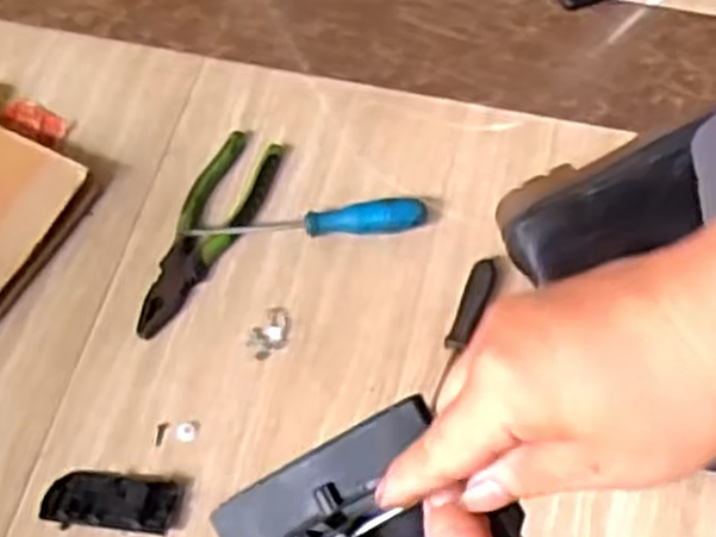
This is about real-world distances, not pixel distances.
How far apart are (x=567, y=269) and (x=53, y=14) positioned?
55.6 centimetres

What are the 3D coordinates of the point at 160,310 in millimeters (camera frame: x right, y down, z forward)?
(-157, 33, 757)

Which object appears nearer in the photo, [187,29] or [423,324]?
[423,324]

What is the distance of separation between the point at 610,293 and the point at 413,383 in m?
0.441

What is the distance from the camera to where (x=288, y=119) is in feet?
2.796

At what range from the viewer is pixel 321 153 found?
0.838m

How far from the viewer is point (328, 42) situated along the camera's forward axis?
892 mm

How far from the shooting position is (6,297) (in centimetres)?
76.2

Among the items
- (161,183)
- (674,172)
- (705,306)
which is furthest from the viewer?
(161,183)

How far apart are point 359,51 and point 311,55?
1.75 inches

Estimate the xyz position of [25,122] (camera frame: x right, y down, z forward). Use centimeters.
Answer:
(-29.6, -13.0, 85.3)

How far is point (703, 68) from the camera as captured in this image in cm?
87.1

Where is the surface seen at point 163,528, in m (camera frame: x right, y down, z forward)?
(-0.139, 0.186, 0.677)

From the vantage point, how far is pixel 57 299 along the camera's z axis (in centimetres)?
76.6

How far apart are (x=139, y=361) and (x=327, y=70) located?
322 millimetres

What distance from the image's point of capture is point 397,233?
2.588 feet

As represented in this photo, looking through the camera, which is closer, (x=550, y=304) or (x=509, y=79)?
(x=550, y=304)

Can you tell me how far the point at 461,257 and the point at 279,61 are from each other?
10.44 inches

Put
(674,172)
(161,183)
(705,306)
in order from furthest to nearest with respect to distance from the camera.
(161,183), (674,172), (705,306)

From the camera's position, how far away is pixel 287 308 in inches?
30.07

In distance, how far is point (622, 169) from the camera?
72.4 cm

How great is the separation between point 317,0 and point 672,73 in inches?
13.36

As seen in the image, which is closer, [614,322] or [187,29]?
[614,322]
